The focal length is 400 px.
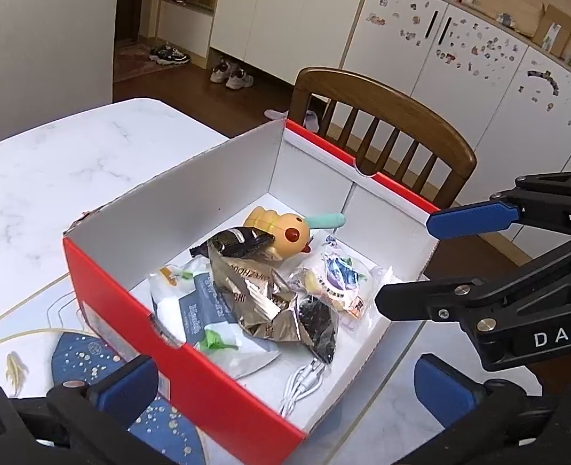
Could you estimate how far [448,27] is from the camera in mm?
1559

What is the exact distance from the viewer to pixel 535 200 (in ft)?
0.622

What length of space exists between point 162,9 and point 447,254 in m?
2.578

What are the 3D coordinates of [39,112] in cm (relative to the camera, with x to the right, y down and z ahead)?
(-78.2, -39.7, 106.5)

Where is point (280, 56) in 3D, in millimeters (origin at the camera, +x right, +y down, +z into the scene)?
(-27, -1027, 2187)

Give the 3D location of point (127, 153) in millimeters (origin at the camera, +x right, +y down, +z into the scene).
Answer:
(-213, -110, 507)

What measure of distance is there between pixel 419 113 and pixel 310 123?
1.462 m

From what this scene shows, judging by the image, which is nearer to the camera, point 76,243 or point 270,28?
point 76,243

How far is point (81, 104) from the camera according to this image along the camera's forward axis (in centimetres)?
119.4

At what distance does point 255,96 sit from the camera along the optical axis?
244.5cm

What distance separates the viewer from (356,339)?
1.222ft

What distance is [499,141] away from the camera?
1.655 metres

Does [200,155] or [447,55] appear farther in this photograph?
[447,55]

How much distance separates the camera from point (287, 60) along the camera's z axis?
7.121 ft

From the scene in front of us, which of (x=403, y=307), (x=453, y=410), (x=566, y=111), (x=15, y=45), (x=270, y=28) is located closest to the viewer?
(x=453, y=410)

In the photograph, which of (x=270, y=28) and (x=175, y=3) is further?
(x=175, y=3)

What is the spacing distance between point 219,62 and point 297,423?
2.673m

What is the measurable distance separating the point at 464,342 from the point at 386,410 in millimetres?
141

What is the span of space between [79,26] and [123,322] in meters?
1.159

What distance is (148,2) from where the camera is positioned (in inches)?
101.39

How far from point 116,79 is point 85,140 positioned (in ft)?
6.851

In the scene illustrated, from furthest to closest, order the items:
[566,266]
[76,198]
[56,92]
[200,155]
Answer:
[56,92], [76,198], [200,155], [566,266]

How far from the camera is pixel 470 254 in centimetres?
180.4
